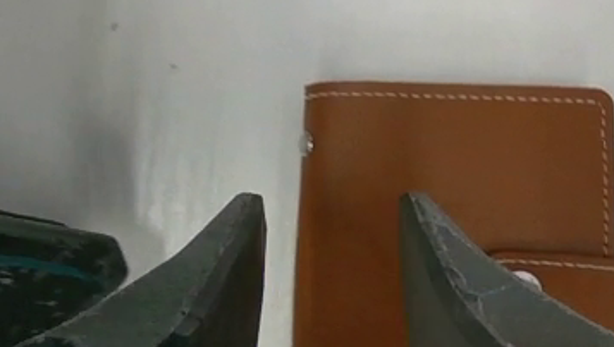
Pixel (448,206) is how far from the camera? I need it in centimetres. 18.3
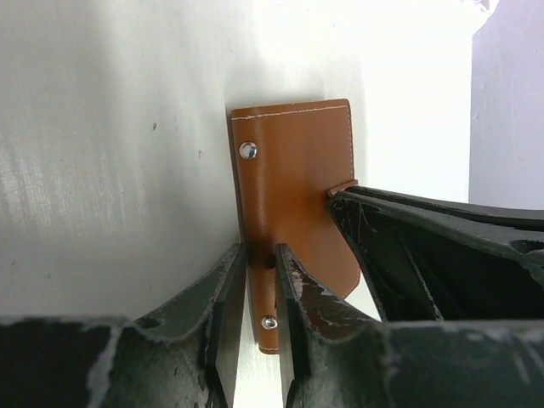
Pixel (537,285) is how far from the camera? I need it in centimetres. 10.3
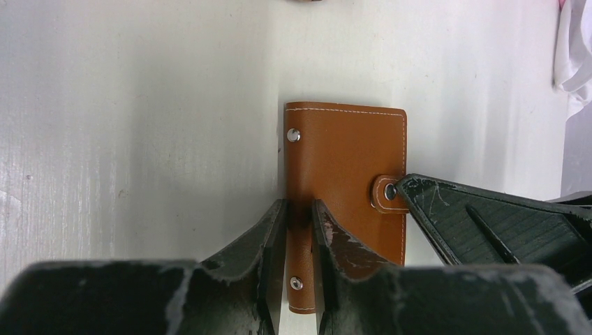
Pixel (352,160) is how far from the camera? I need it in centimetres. 15.5
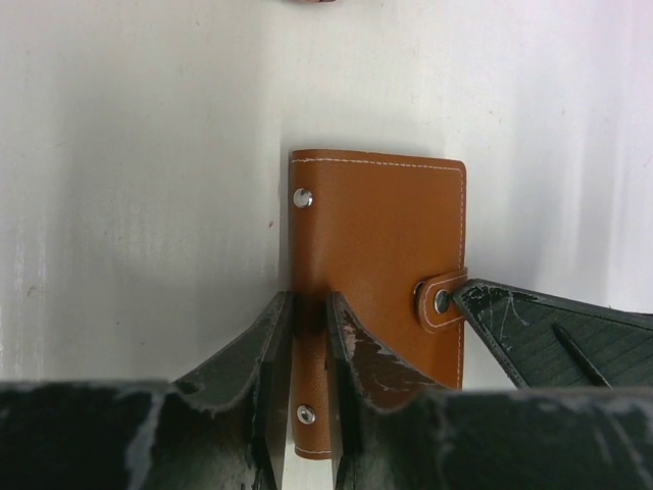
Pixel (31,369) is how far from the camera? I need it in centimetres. 10.4
